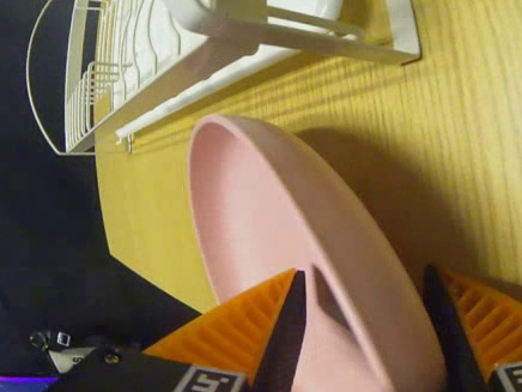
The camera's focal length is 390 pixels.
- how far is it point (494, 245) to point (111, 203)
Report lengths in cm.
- Just about 54.6 cm.
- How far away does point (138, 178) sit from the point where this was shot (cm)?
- The depth is 43.4 cm.
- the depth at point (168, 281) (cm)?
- I'd say 40.7 cm.
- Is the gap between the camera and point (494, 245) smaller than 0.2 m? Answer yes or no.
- yes
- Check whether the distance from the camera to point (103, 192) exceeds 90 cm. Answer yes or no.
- no
